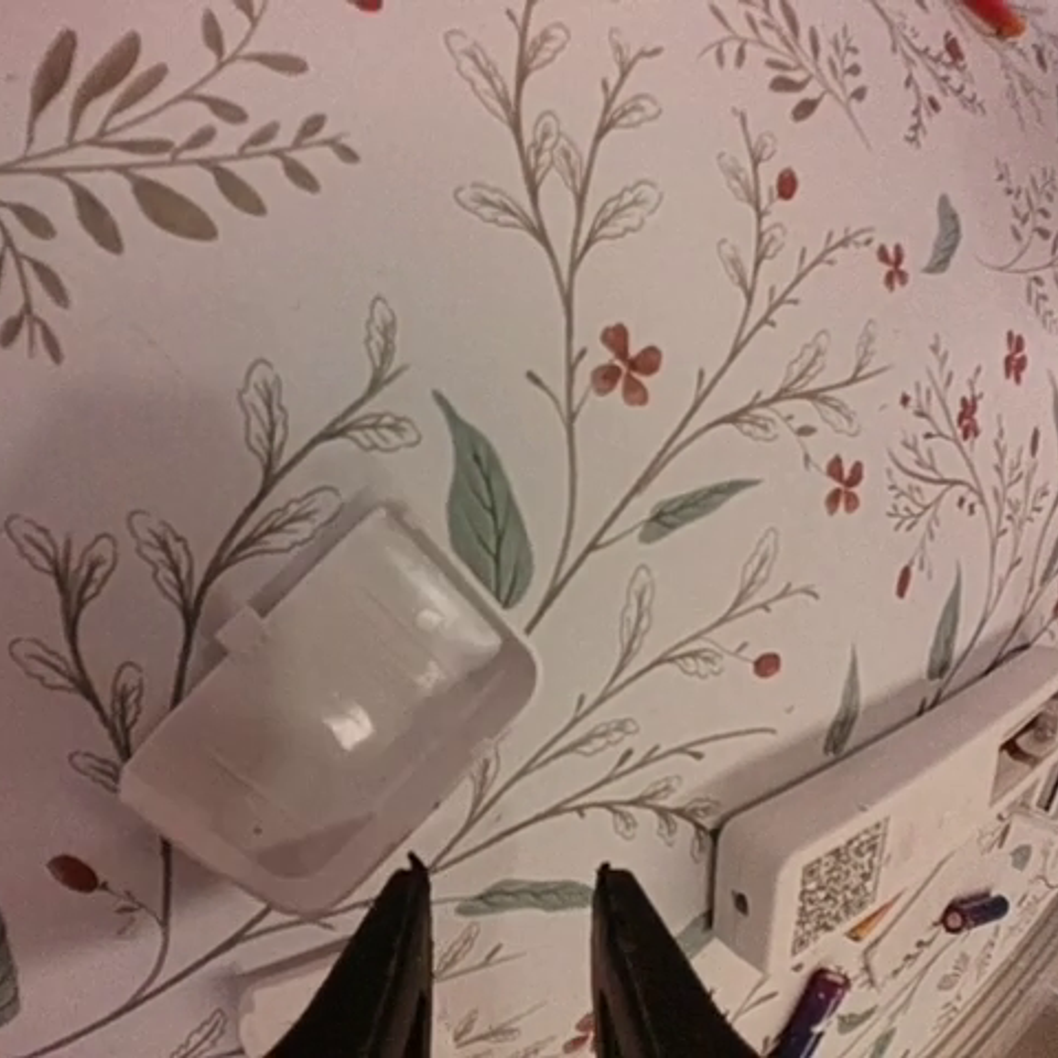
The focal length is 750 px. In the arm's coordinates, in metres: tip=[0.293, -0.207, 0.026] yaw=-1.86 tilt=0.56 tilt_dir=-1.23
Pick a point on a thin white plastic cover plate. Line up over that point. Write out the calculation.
Thin white plastic cover plate: at (353, 699)
Going straight down, the gripper lands at: (441, 817)
Error right in the picture ≈ -0.013 m
Error up in the picture ≈ 0.023 m
Picture right, in the arm's axes = (cos(yaw), sin(yaw)) = (cos(-1.86), sin(-1.86)) = (-0.285, -0.958)
Picture up, in the arm's axes = (-sin(yaw), cos(yaw)) = (0.958, -0.285)
Move = error right * picture right + error up * picture up = -0.013 * (-0.285, -0.958) + 0.023 * (0.958, -0.285) = (0.026, 0.006) m
Goal = tip + move = (0.293, -0.207) + (0.026, 0.006) = (0.319, -0.201) m
Length of the move = sqrt(0.026^2 + 0.006^2) = 0.027 m
Already lined up (within 0.02 m)? 0.027 >= 0.02, so no
